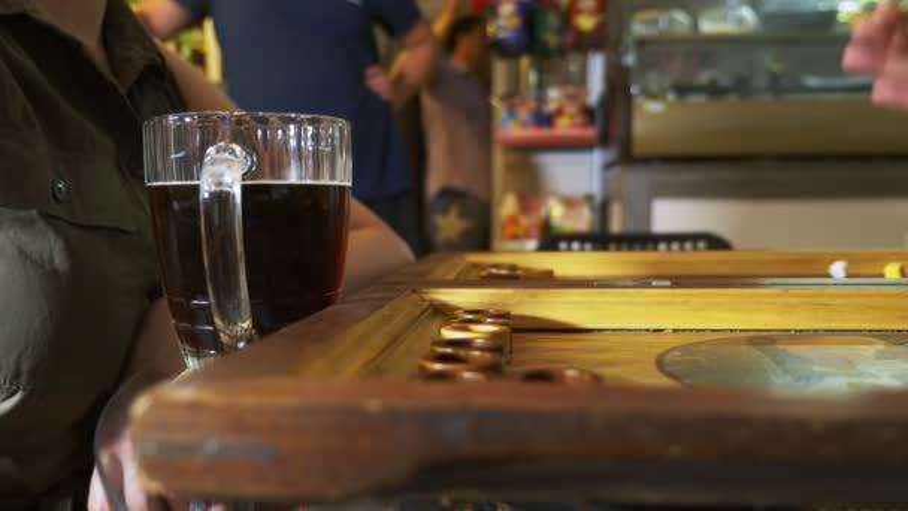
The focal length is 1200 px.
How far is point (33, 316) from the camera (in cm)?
68.4
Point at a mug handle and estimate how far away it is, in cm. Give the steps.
Pixel: (226, 242)
Endpoints: (220, 144), (232, 350)
Apparent size = sqrt((232 - 220)^2 + (350 - 144)^2) = 206 px
True size: about 9.5 cm
Depth = focal length * true size / apparent size = 1200 * 9.5 / 206 = 55.3 cm
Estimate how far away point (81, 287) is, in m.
0.717
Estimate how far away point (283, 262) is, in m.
0.618
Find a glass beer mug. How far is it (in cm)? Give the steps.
Pixel: (247, 223)
Endpoints: (226, 351), (265, 115)
Apparent size = sqrt((265 - 226)^2 + (351 - 115)^2) = 239 px
True size: about 12.2 cm
Depth = focal length * true size / apparent size = 1200 * 12.2 / 239 = 61.3 cm
